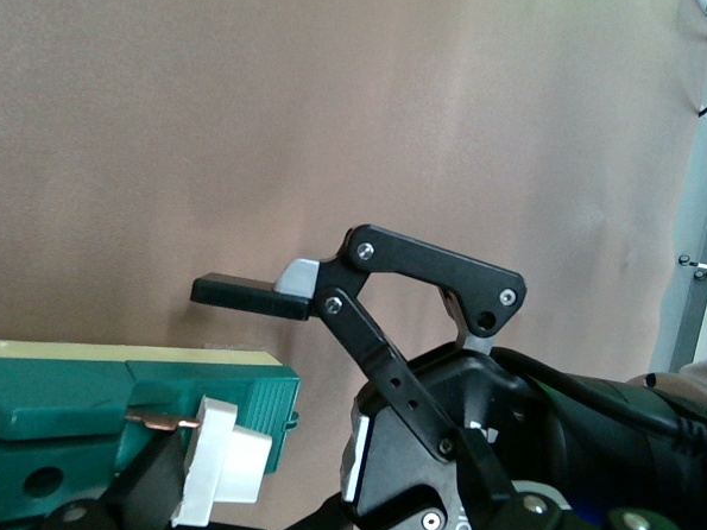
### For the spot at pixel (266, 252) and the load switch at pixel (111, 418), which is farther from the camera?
spot at pixel (266, 252)

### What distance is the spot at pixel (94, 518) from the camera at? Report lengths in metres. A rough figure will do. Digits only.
0.10

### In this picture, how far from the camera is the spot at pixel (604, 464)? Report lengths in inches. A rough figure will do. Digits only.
5

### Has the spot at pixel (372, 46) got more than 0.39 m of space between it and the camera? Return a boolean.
False

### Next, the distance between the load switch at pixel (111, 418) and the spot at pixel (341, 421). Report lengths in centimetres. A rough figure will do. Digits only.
15

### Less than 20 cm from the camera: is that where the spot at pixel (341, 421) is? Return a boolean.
False

